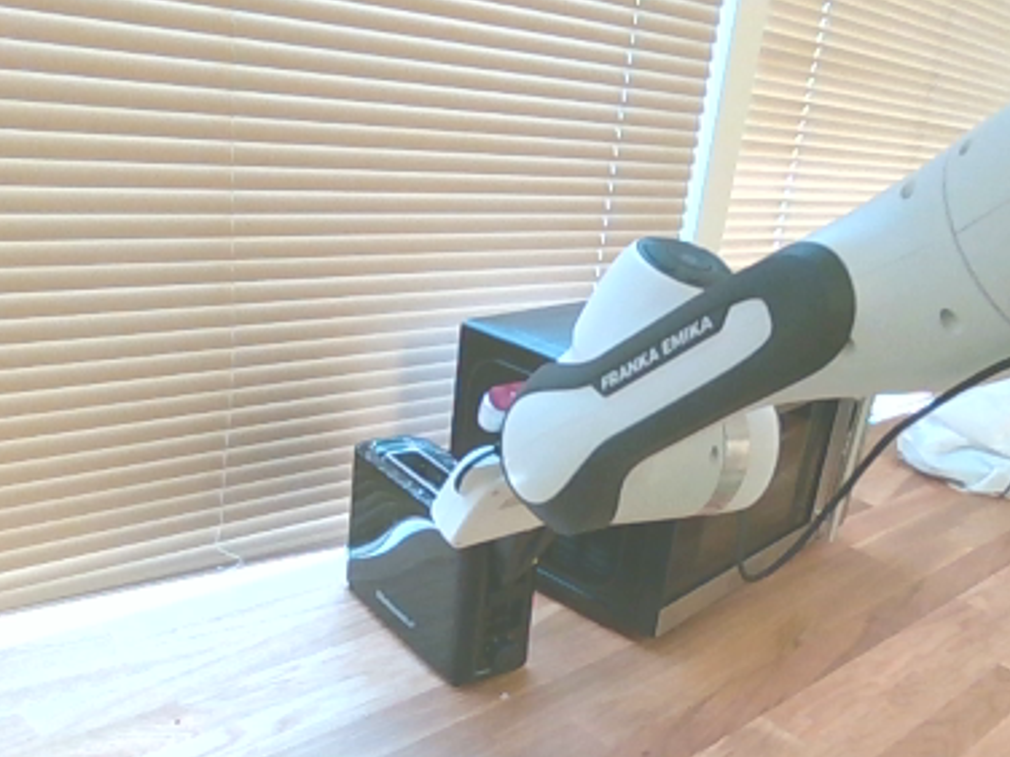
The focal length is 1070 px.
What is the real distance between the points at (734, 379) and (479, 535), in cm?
32.2
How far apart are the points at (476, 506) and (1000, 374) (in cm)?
37.7
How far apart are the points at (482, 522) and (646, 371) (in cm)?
25.6
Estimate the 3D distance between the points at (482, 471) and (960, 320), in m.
0.368
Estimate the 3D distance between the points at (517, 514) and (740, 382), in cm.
31.4
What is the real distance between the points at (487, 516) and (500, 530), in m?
0.031
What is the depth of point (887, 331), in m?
0.477
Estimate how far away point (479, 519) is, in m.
0.758
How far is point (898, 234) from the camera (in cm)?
47.1
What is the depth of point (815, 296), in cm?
47.8
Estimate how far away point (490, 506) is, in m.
0.751
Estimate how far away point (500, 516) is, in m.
0.775
